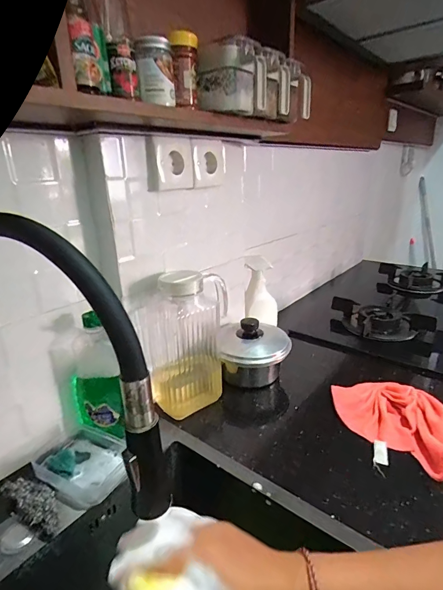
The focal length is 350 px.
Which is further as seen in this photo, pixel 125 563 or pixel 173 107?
pixel 173 107

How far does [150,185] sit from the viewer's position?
0.581 meters

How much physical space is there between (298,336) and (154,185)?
1.798 ft

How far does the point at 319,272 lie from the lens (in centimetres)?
137.6

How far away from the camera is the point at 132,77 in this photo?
17.33 inches

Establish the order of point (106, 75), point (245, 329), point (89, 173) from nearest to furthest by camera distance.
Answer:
point (106, 75), point (89, 173), point (245, 329)

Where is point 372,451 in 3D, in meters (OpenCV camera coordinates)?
(0.241, 0.249, 0.558)

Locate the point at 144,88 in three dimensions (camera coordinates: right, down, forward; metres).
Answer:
(-0.100, -0.269, 0.456)

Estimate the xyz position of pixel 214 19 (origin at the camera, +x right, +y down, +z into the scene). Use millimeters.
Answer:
(-13, -489, 620)

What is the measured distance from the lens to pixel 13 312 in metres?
0.499

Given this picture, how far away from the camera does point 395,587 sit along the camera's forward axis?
28.9 cm

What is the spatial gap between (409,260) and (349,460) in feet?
8.090

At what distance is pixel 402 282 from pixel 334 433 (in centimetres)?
85.9

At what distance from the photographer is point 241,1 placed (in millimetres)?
594

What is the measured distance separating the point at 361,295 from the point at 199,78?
1096mm

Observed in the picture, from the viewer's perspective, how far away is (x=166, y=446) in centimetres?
58.6

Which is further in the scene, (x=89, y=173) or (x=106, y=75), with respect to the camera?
(x=89, y=173)

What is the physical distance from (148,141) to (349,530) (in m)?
0.612

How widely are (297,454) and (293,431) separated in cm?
5.6

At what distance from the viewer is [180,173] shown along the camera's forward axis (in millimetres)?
610

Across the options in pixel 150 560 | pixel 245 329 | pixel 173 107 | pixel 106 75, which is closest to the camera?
pixel 150 560

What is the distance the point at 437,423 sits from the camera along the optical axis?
57.2 cm

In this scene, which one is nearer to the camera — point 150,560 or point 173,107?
point 150,560
